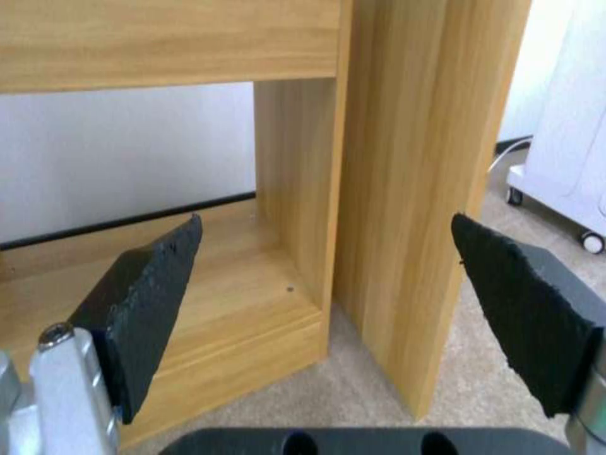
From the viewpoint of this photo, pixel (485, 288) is 10.3cm away.
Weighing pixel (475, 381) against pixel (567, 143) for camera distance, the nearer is pixel (475, 381).
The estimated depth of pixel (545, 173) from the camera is 99.8cm.
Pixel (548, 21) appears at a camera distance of 129.5cm.
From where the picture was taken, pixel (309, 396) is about 54.6cm away.
